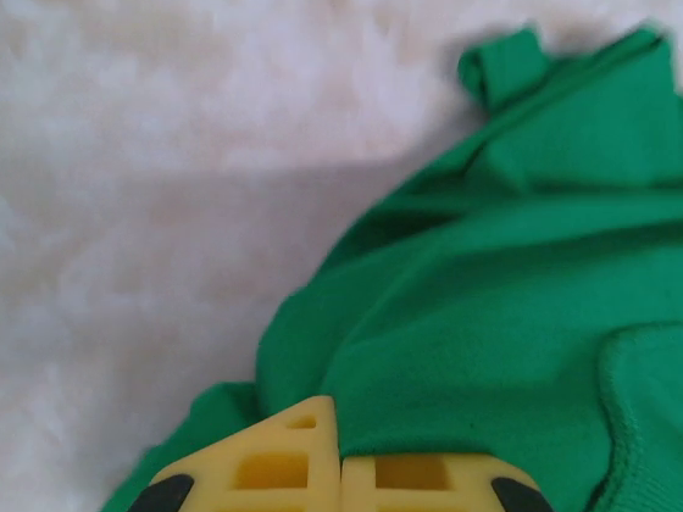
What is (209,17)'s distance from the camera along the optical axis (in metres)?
0.24

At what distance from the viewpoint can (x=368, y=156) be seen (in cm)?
22.7

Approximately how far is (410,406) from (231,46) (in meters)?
0.21

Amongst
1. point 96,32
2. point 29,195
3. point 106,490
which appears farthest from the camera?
point 96,32

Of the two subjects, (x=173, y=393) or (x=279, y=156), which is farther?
(x=279, y=156)

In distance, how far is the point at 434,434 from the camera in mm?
76

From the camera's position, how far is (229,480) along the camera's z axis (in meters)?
0.07

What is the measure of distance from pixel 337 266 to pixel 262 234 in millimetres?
39

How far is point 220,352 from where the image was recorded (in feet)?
0.66

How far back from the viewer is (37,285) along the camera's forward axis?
0.20 m

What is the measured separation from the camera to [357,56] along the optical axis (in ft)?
0.79

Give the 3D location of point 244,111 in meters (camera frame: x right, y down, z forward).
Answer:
(-0.046, -0.069, 0.226)

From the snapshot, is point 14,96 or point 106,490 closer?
point 106,490

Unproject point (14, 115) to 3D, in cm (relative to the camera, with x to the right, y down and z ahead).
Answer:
(-14.9, -6.4, 21.5)

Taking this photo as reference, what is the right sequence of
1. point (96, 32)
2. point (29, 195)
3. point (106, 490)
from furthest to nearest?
1. point (96, 32)
2. point (29, 195)
3. point (106, 490)

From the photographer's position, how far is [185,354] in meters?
0.20

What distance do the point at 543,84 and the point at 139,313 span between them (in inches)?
8.29

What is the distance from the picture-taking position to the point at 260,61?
23.3cm

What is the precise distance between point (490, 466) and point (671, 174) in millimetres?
213

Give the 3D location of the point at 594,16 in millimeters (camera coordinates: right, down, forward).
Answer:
(139, -132, 260)

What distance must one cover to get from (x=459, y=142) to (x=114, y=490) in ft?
0.69

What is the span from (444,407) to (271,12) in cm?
22.3
